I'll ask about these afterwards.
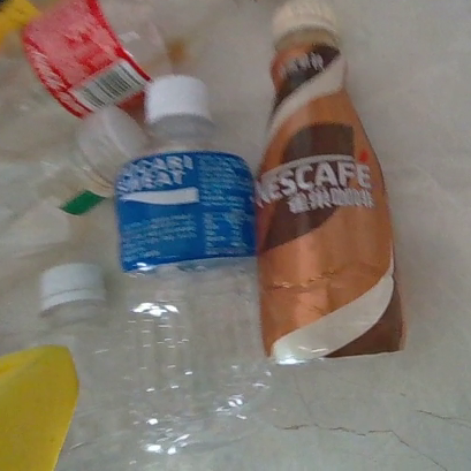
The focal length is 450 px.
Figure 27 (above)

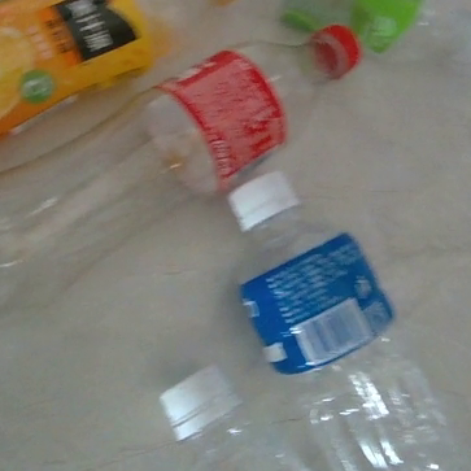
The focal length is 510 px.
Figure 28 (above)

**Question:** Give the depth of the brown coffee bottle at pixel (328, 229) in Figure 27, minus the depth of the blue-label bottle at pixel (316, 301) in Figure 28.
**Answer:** -2.1 in

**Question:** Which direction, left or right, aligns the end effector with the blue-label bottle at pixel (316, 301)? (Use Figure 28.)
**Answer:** Right

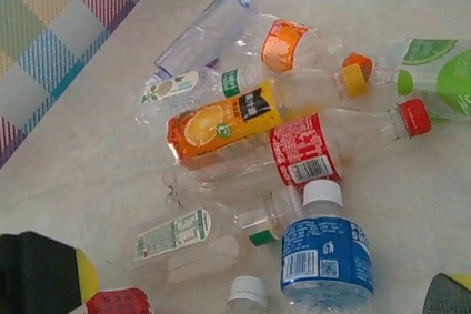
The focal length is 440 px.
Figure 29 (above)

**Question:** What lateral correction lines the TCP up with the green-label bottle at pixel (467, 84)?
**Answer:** 7.9 in right

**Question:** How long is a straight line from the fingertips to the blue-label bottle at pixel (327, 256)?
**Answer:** 8.9 in

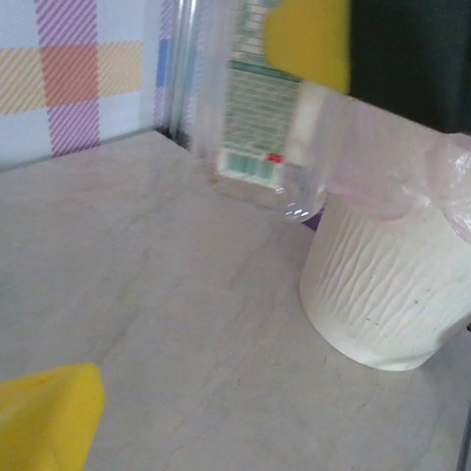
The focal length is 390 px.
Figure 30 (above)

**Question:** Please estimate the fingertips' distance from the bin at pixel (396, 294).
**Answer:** 12.8 in

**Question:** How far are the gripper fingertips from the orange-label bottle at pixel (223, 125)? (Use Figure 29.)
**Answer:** 13.6 in

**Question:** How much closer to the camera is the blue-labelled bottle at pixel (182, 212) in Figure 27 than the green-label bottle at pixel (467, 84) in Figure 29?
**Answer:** 5.8 in

